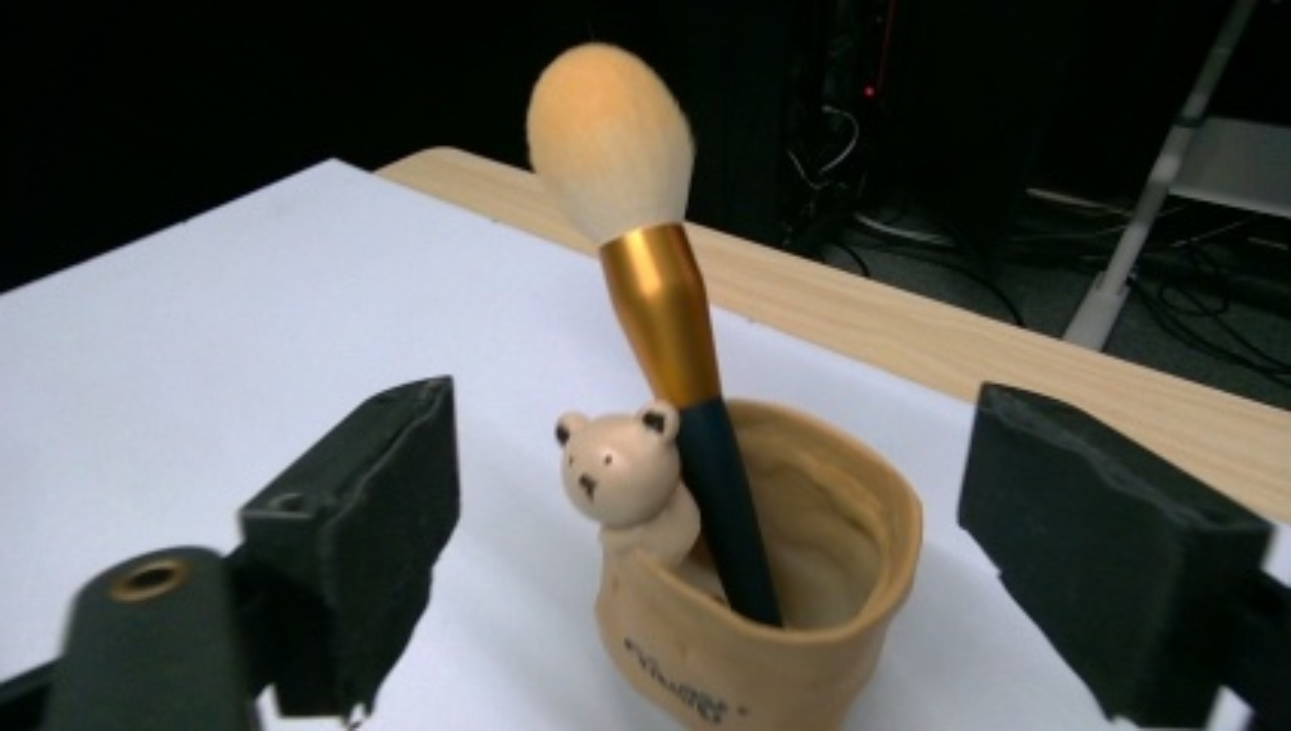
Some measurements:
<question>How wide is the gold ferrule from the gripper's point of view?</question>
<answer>The gold ferrule: about 2.2 cm.</answer>
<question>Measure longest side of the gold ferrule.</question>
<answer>It's about 4.5 cm long.</answer>
